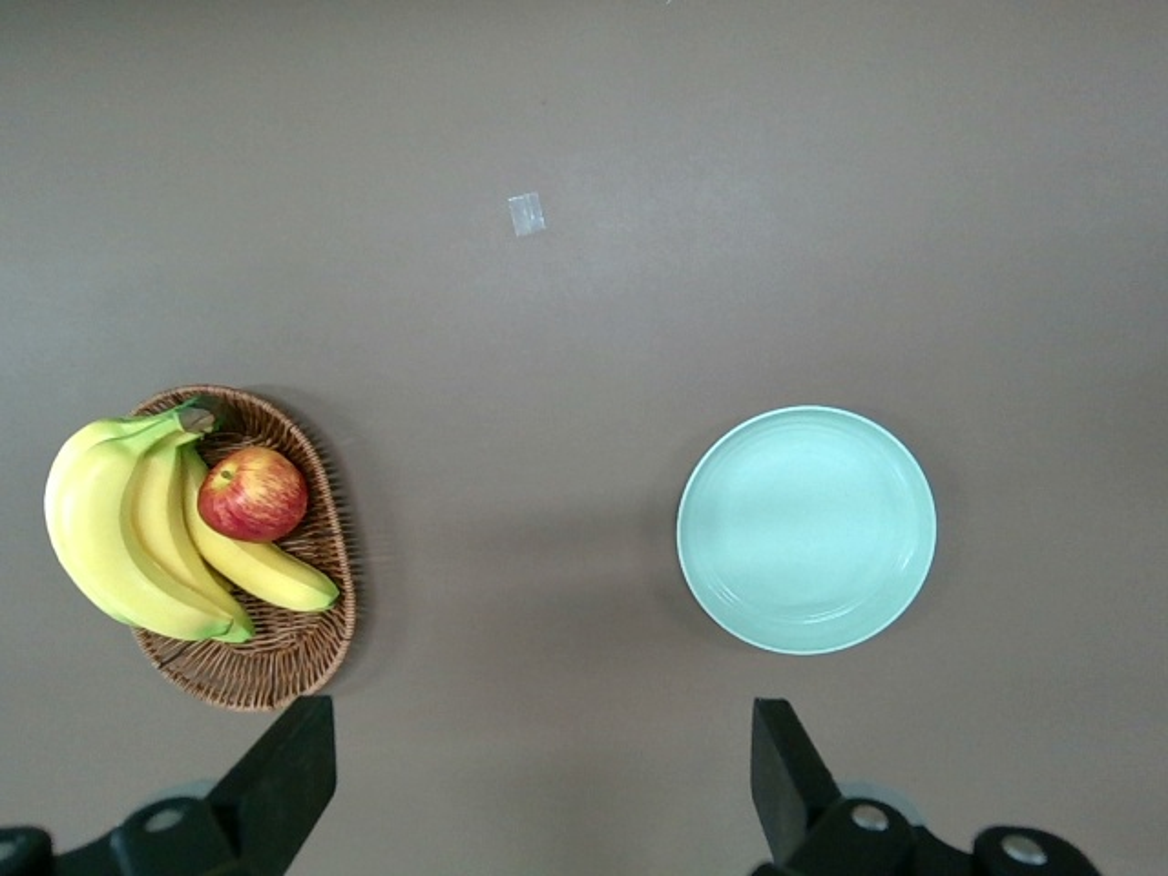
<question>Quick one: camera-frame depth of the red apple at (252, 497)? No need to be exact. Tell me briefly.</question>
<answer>The depth is 0.53 m.</answer>
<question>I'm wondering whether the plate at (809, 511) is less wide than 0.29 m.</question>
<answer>Yep.</answer>
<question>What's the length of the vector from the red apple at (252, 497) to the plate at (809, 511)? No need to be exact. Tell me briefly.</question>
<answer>That's roughly 0.43 m.</answer>
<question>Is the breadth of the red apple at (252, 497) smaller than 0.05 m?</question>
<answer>Nope.</answer>
